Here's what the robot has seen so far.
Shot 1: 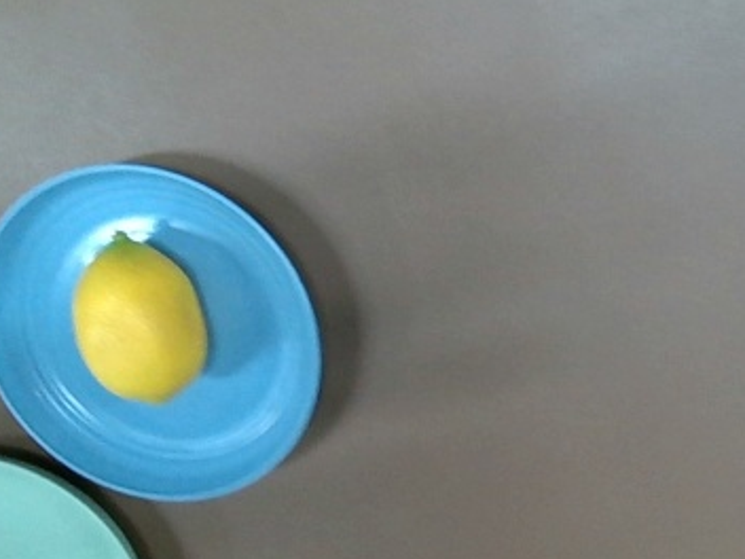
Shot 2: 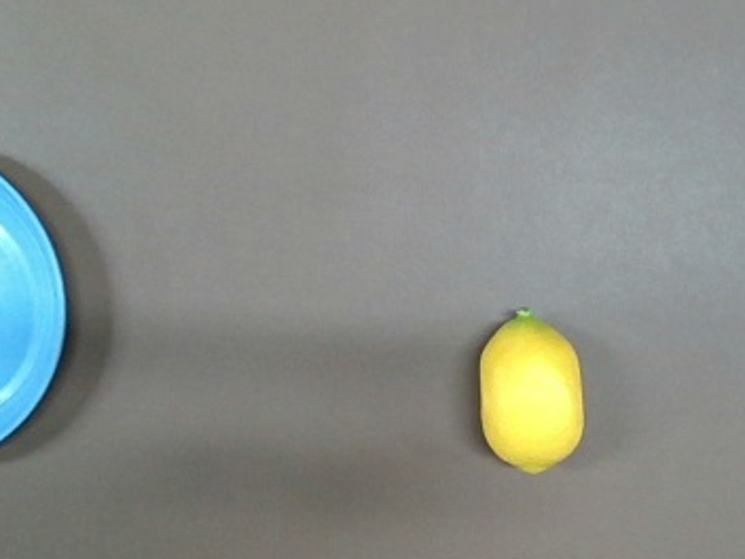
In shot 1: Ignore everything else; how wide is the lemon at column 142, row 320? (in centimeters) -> 7.6
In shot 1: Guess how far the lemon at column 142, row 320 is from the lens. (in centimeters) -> 41.0
